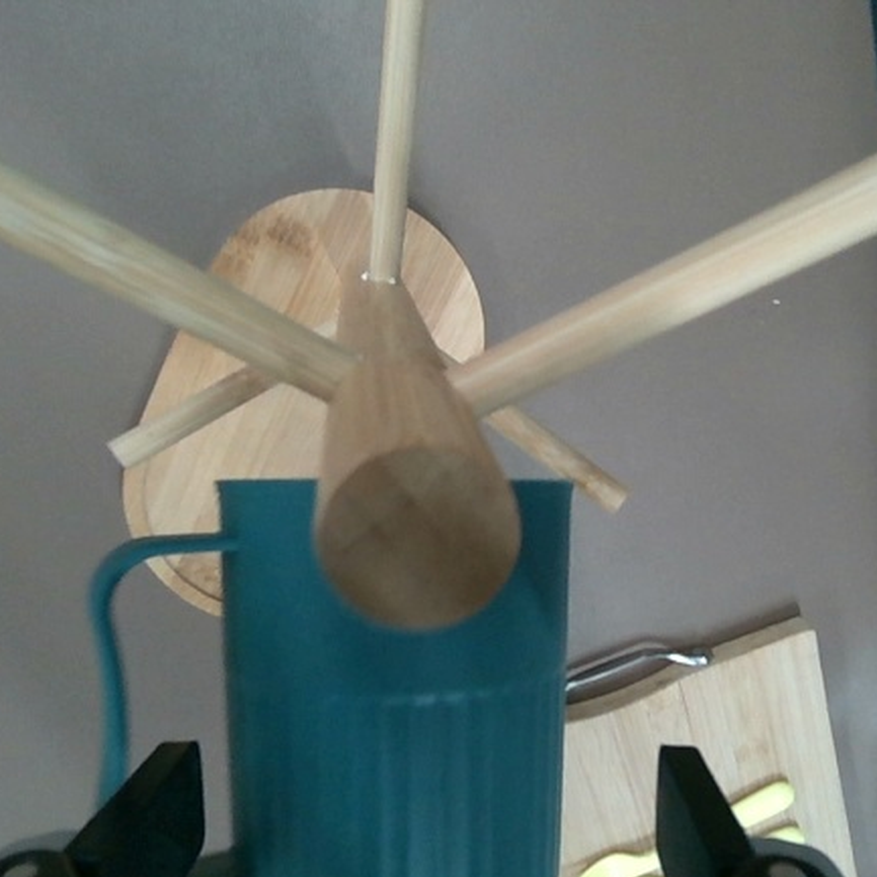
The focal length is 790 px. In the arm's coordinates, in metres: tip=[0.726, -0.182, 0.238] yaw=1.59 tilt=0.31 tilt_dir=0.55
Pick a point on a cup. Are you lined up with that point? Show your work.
Cup: pixel (397, 754)
Going straight down, the gripper lands at: (429, 791)
Error right in the image ~ -0.006 m
Error up in the image ~ 0.036 m
Image right, in the arm's axes = (cos(yaw), sin(yaw)) = (cos(1.59), sin(1.59)) = (-0.019, 1.000)
Image up, in the arm's axes = (-sin(yaw), cos(yaw)) = (-1.000, -0.019)
Move = error right * image right + error up * image up = -0.006 * (-0.019, 1.000) + 0.036 * (-1.000, -0.019) = (-0.036, -0.007) m
Goal = tip + move = (0.726, -0.182) + (-0.036, -0.007) = (0.690, -0.189) m
Length of the move = sqrt((-0.036)**2 + (-0.007)**2) = 0.037 m
Lined up (within 0.02 m)? 0.037 >= 0.02, so no
